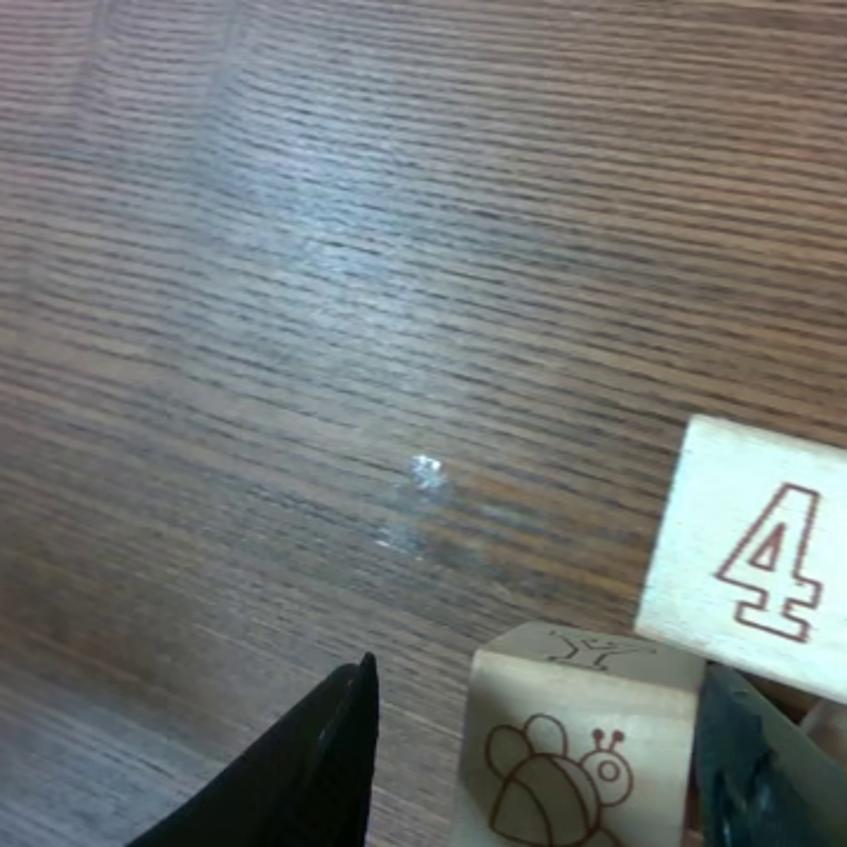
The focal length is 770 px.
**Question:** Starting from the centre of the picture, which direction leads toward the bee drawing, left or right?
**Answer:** Right

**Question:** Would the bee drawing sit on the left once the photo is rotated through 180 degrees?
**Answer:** Yes

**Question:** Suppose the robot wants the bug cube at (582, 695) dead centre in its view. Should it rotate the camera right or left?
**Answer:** Right

